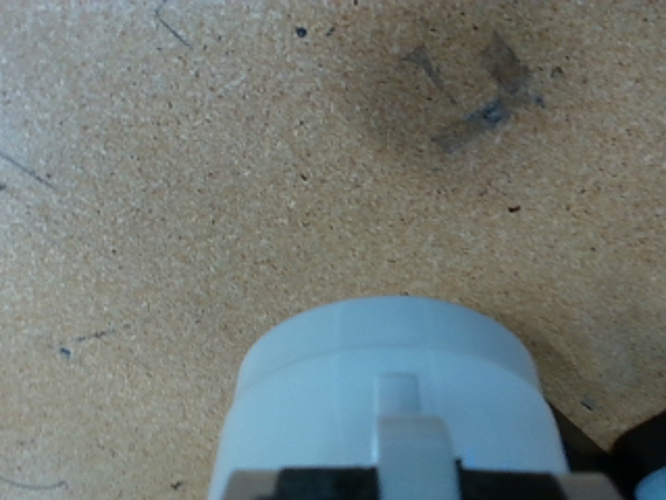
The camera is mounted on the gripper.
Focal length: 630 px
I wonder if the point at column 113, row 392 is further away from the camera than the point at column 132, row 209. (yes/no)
yes
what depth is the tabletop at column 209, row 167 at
0.259 metres
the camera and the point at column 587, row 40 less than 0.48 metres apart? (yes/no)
yes
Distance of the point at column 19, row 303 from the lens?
0.294 metres
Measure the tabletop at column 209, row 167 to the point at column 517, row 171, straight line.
0.129 metres
